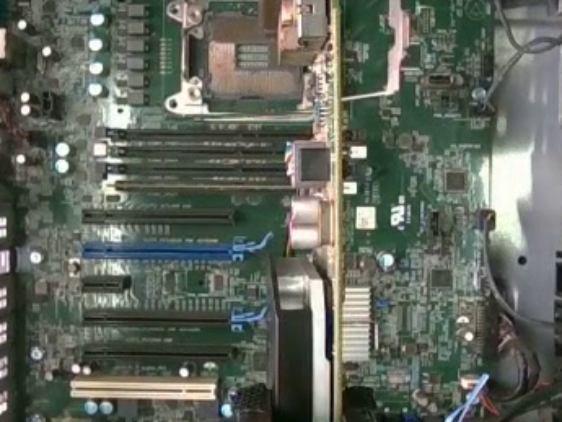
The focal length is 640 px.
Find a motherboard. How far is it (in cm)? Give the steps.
Location: (178, 149)
Edge pixels: (15, 173), (487, 173)
Apparent size = 487 - 15 = 472 px
True size: about 28.3 cm
Distance from the camera = focal length * true size / apparent size = 640 * 28.3 / 472 = 38.4 cm
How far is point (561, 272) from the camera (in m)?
0.338
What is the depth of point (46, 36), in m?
0.383
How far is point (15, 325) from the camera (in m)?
0.386
